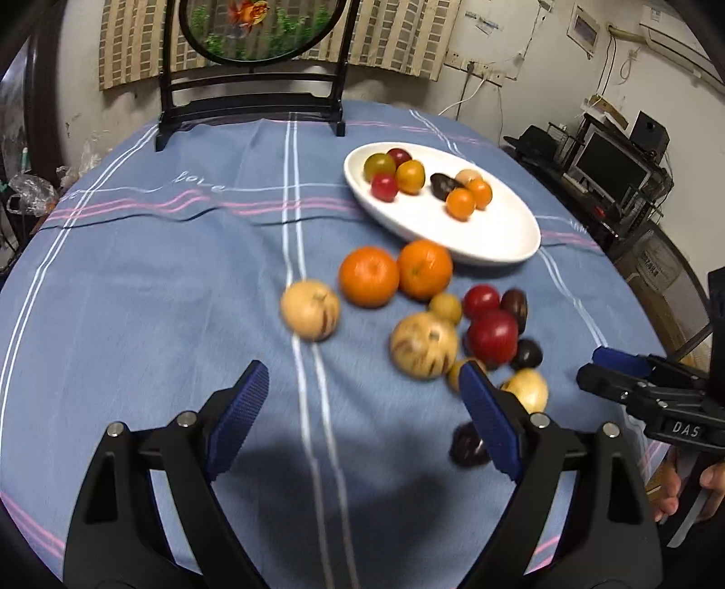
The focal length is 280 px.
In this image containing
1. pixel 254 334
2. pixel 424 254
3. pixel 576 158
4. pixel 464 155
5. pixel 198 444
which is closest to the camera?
pixel 198 444

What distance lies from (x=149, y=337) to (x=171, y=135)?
453mm

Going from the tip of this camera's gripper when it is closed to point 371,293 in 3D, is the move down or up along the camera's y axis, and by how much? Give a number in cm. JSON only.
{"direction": "up", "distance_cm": 3.0}

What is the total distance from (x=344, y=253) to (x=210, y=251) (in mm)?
120

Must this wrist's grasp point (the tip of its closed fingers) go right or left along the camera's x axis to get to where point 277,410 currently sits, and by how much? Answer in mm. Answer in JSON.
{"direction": "left", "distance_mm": 49}

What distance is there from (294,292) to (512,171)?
532 millimetres

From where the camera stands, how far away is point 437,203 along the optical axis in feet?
1.080

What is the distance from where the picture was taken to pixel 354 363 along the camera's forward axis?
177 millimetres

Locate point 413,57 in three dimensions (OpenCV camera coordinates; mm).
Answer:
(197, -894, 793)

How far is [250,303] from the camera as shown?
0.190 m

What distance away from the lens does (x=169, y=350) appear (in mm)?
151

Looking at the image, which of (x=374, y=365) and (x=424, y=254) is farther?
(x=424, y=254)

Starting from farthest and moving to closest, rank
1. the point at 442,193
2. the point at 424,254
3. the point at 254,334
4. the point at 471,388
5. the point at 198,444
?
the point at 442,193 > the point at 424,254 > the point at 254,334 > the point at 471,388 > the point at 198,444

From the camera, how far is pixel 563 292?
0.900 ft

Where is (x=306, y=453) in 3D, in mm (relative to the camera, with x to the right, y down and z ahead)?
(-31, 92, 133)

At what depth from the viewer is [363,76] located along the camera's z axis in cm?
91.2

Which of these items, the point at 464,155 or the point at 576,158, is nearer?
the point at 464,155

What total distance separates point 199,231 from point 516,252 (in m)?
0.335

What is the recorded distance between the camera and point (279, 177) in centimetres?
31.0

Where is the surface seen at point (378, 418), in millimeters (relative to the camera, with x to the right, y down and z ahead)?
(10, 79, 154)

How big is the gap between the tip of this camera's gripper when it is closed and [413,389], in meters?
0.062

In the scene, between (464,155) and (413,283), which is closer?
(413,283)

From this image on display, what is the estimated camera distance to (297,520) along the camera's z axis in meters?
0.106

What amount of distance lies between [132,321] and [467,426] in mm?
248

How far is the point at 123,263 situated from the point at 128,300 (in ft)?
0.161

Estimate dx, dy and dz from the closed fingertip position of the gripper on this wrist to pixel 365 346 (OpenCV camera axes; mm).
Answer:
(2, 6, 57)

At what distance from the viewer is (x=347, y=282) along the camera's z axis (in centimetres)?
19.9
